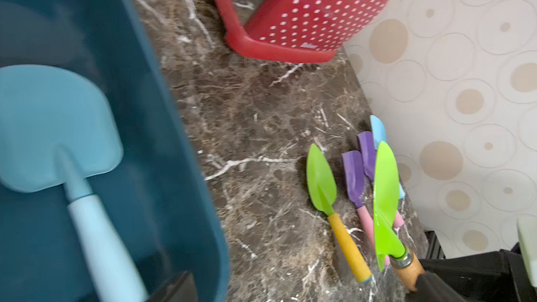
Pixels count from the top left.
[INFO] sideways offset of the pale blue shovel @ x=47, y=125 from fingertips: Left by 19.0 cm.
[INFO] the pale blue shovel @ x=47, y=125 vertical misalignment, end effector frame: Up by 1.9 cm.
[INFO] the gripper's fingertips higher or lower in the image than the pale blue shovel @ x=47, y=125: Lower.
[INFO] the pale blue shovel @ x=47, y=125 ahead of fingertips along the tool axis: 10.7 cm.
